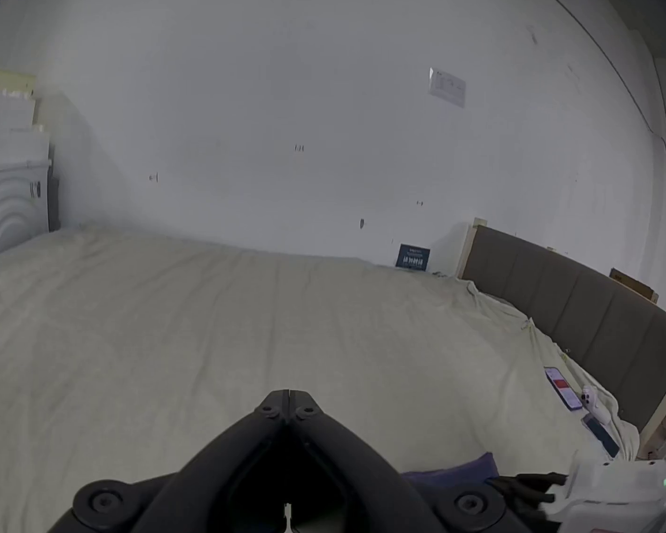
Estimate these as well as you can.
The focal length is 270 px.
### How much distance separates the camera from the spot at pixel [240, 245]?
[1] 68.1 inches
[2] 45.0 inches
2

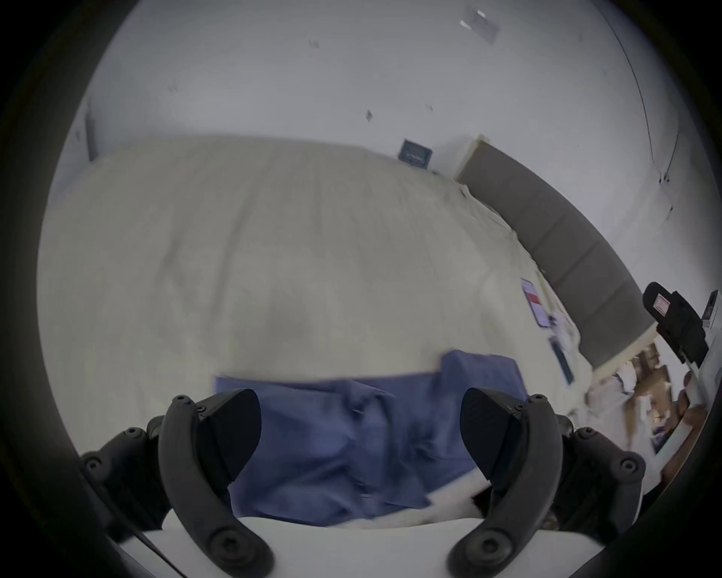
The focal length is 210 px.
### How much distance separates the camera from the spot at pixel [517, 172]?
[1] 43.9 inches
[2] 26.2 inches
2

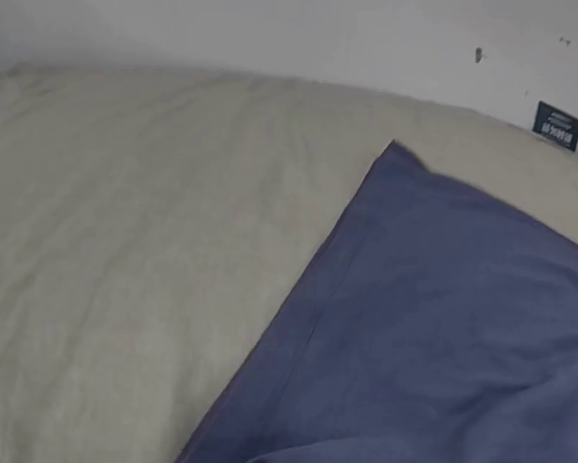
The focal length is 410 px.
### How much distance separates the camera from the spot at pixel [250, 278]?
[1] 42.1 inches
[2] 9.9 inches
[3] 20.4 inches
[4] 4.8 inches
2

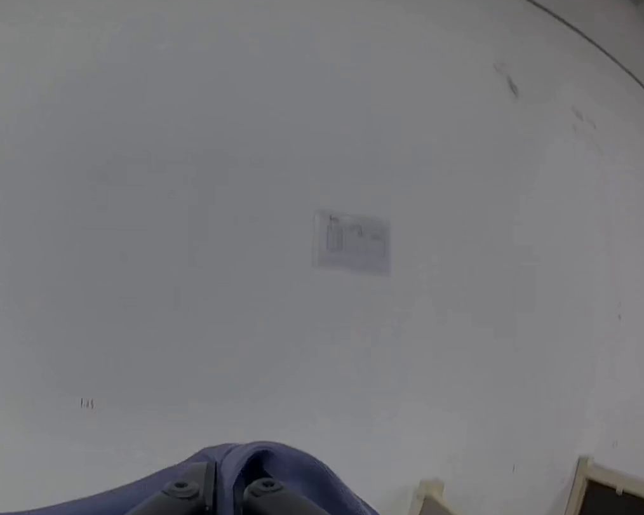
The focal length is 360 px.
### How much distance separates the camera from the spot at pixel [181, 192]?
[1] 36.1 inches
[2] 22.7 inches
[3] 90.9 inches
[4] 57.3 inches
1

